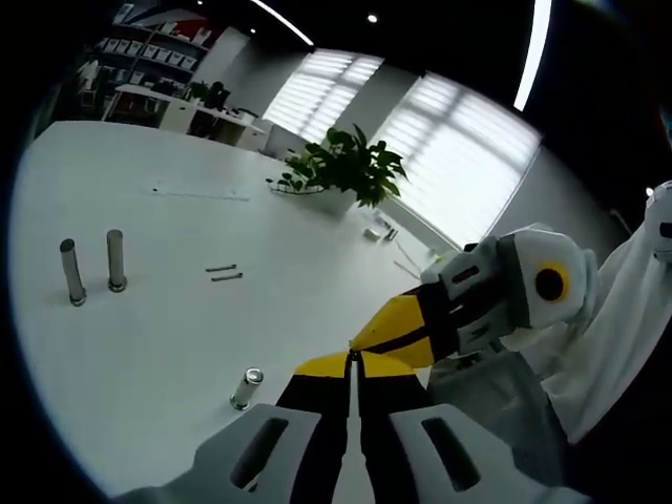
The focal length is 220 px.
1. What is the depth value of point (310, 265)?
44.0 centimeters
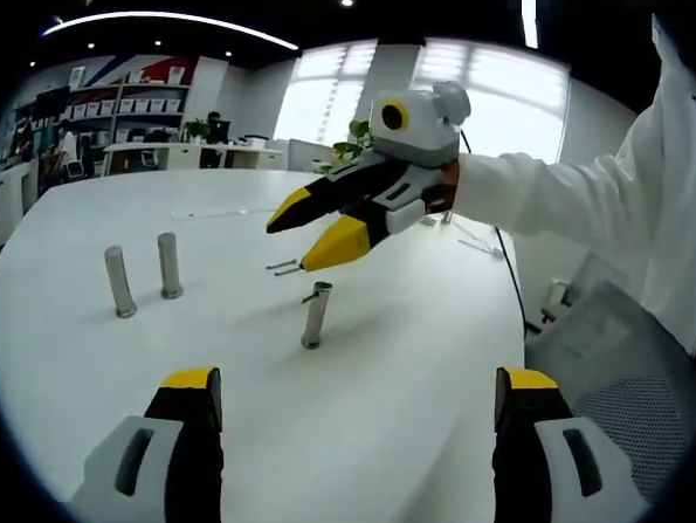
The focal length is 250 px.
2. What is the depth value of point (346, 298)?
30.3 centimeters
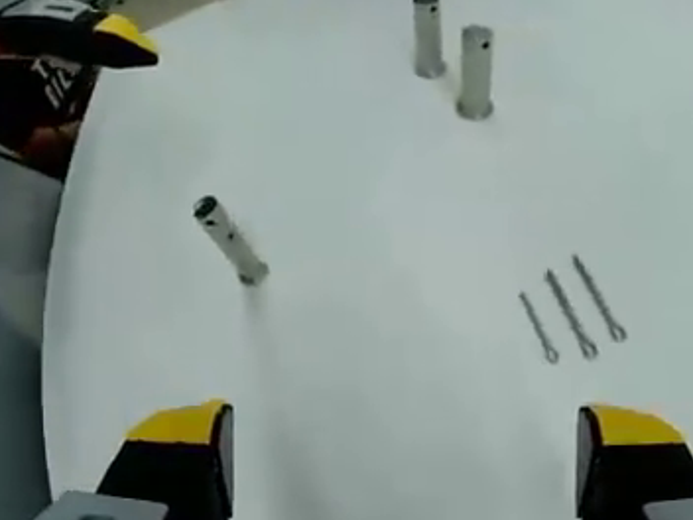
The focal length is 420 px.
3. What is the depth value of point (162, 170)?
30.0 centimeters
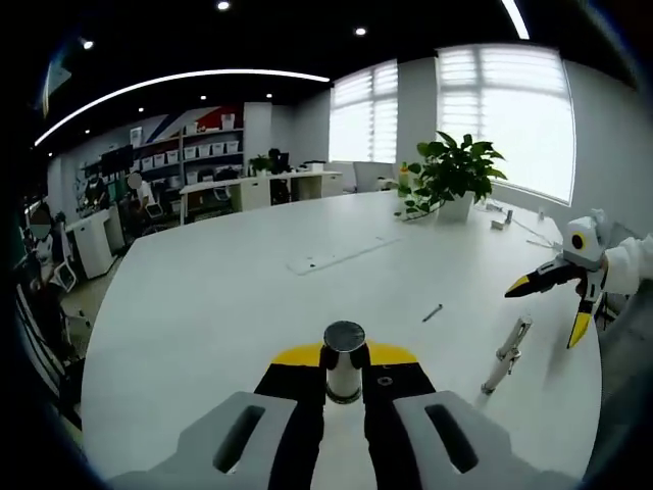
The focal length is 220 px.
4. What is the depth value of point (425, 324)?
27.1 centimeters
